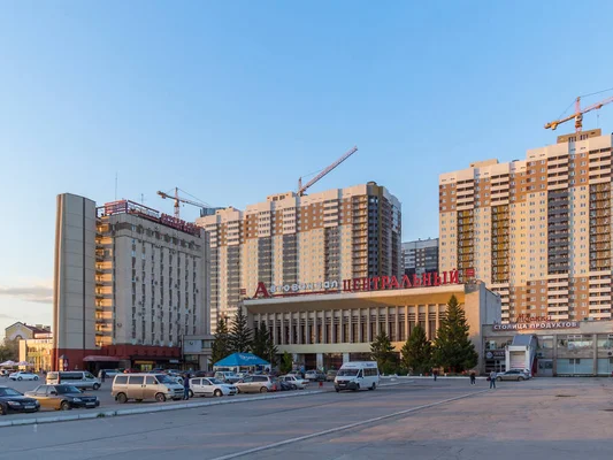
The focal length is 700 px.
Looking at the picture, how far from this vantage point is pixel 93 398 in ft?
121

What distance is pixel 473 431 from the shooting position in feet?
73.6

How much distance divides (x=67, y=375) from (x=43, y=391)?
25315 mm

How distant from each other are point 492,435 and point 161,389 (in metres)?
25.5

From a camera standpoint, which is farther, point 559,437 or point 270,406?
point 270,406

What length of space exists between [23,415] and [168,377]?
39.5 feet

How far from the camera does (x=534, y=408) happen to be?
107 feet

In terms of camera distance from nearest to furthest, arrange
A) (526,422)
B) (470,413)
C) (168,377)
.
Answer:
(526,422), (470,413), (168,377)

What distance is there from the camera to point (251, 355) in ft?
224

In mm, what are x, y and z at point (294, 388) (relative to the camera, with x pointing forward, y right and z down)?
(58843, -973, 13384)

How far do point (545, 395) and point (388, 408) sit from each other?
16.5 meters

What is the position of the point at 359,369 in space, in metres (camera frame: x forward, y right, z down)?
(52.77, 4.01, 10.61)

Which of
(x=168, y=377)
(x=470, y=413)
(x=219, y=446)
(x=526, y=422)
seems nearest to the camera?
(x=219, y=446)

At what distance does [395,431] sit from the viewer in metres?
22.6

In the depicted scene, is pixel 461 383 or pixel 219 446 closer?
pixel 219 446

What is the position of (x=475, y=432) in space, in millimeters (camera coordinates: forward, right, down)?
(22095, 5370, 6454)

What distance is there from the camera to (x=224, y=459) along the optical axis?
16878mm

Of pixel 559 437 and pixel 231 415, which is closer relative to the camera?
pixel 559 437

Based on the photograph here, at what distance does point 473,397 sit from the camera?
43503 mm

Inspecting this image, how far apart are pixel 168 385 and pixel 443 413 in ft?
61.9

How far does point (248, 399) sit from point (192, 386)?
25.3 ft

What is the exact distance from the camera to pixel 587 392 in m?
47.1

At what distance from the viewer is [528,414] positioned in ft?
95.9
